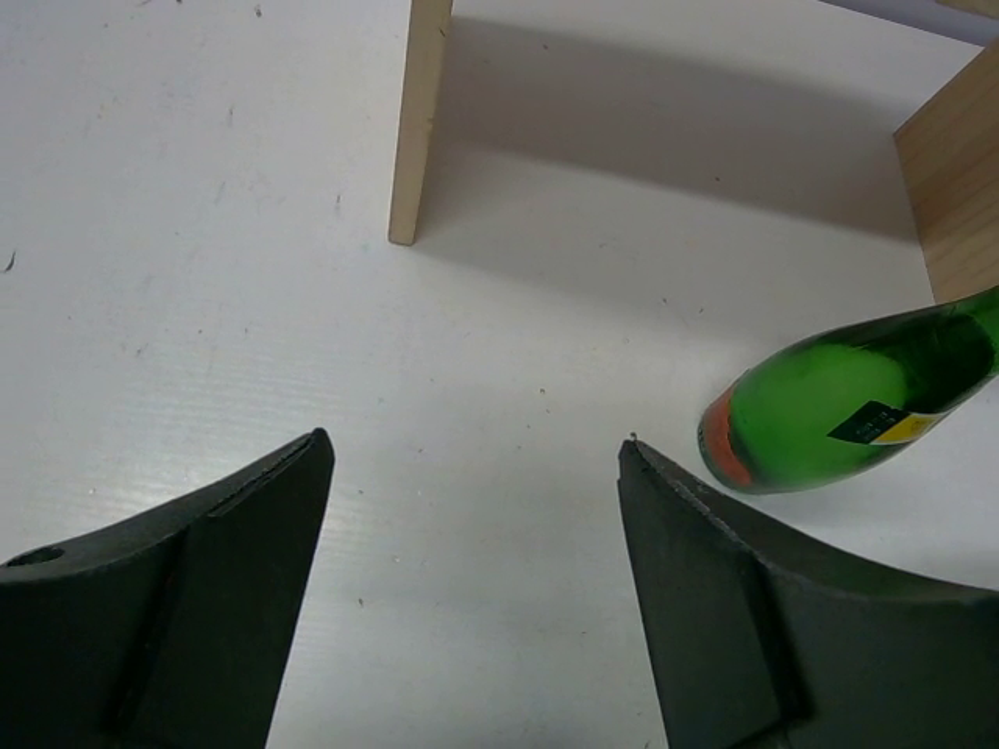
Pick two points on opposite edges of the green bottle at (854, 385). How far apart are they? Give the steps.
Actual size ≈ 5.9 cm
Edges: (836, 329), (880, 461)
Size in the image = √((880 − 836)² + (461 − 329)²) = 139 px
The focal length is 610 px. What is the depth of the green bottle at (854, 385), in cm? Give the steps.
Depth = focal length × actual size ÷ size in the image = 610 × 5.9 ÷ 139 = 25.9 cm
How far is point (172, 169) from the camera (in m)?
0.341
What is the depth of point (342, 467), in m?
0.301
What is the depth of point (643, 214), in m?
0.402
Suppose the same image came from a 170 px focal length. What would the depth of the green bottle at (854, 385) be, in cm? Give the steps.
Depth = focal length × actual size ÷ size in the image = 170 × 5.9 ÷ 139 = 7.2 cm
